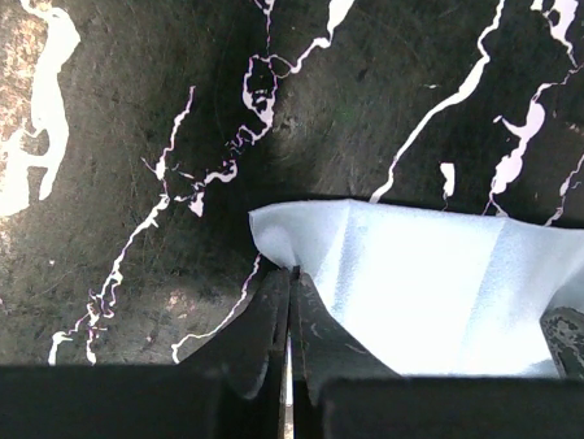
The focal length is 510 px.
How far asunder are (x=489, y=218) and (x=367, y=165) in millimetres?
46

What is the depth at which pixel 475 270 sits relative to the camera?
16.4 cm

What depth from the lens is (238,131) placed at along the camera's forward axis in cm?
13.1

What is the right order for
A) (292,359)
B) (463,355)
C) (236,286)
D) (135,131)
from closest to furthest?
(292,359) < (135,131) < (236,286) < (463,355)

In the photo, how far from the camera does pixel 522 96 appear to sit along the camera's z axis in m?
0.144

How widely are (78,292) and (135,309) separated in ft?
0.053

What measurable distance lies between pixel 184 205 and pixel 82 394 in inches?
4.12

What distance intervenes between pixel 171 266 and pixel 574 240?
130mm

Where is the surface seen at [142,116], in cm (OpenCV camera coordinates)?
(-3.7, -2.5, 12.4)

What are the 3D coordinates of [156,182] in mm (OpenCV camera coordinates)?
(-35, -10, 131)

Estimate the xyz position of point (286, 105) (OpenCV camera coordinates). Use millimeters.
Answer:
(-2, -29, 130)

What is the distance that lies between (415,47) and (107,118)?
0.080 meters

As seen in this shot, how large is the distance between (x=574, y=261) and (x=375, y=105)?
9.3 cm

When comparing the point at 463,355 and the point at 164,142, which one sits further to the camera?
the point at 463,355

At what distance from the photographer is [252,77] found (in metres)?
0.126

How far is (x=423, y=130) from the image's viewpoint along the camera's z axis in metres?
0.141

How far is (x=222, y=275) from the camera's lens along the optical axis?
14.7cm

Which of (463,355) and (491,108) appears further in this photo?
(463,355)

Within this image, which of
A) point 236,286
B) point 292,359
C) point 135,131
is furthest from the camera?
point 236,286

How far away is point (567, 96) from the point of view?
0.147 metres

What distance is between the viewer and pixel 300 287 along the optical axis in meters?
0.128

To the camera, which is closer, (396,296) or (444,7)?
(444,7)

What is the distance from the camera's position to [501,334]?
0.177 meters
